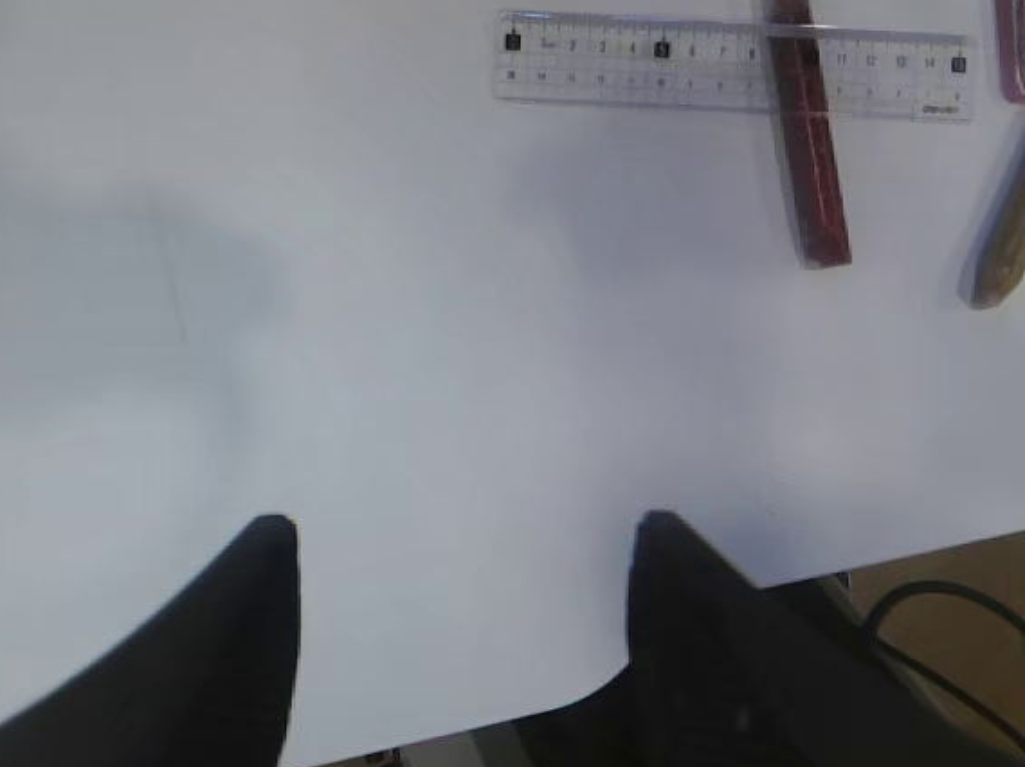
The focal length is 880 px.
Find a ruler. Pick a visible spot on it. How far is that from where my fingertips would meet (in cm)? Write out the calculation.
Where the fingertips would meet: pixel (466, 575), depth ≈ 12.0 cm
Ruler: pixel (553, 56), depth ≈ 29.9 cm
Forward = object depth - fingertip depth = 29.9 - 12.0 = 17.9 cm
Right of the fingertips ≈ 3.3 cm
Down from the fingertips ≈ -12.8 cm
Straight-line distance = sqrt(forward^2 + right^2 + down^2) = sqrt(17.9^2 + 3.3^2 + (-12.8)^2) = 22.3 cm
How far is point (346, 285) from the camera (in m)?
0.29
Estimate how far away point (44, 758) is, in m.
0.07
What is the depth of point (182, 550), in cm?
28.5
